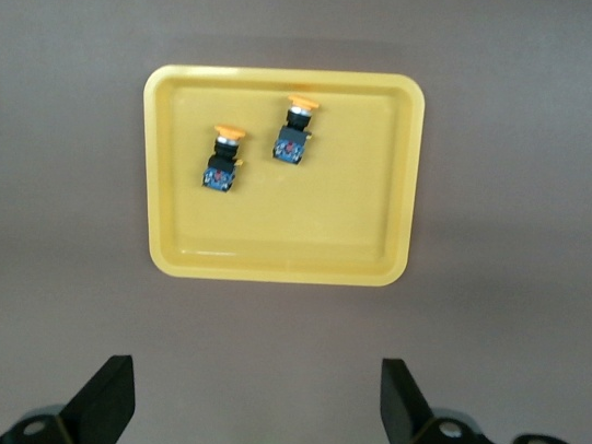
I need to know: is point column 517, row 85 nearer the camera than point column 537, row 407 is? yes
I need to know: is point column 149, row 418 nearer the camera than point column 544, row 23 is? no
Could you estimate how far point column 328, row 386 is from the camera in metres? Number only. 0.624
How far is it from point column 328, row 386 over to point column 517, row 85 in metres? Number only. 0.478
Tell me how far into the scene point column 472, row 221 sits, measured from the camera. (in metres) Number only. 0.558
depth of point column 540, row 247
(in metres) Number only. 0.565
